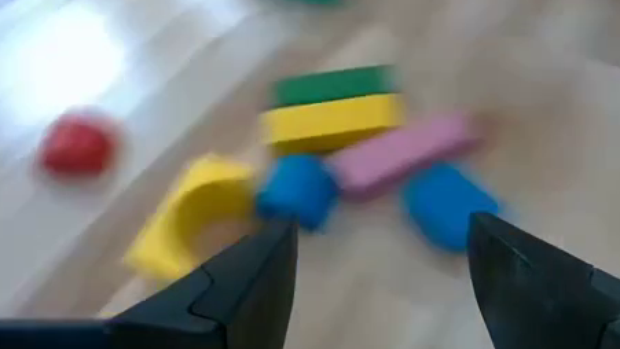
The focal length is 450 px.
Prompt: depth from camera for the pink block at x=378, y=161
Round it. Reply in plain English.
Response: Approximately 24 cm.

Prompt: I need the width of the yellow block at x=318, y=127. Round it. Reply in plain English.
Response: 3 cm or so.

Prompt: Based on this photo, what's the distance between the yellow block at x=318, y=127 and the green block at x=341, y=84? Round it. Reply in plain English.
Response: Close to 4 cm.

